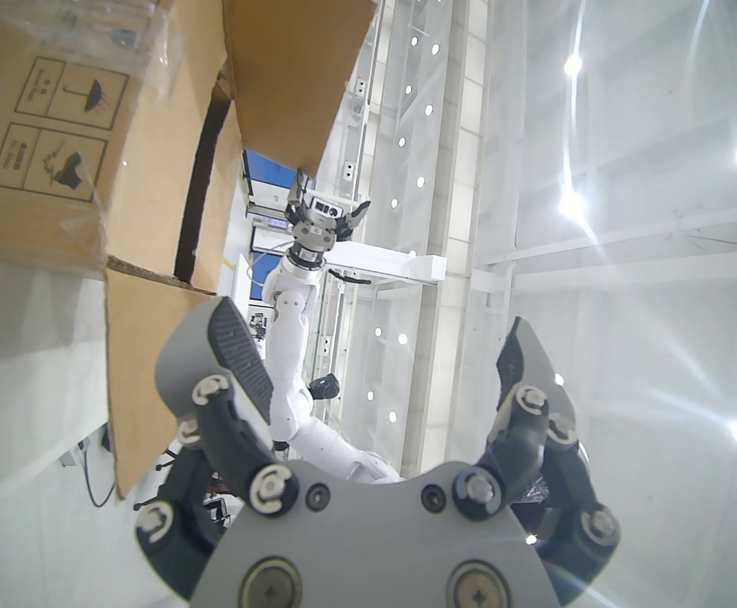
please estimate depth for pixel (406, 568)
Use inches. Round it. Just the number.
2
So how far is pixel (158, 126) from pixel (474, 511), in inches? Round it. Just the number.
9
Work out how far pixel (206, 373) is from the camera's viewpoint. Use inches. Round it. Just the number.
3
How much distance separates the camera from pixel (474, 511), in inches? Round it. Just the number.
2
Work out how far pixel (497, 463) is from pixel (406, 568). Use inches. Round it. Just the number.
1
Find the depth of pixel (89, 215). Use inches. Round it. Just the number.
5
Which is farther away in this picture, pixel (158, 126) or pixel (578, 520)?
pixel (158, 126)
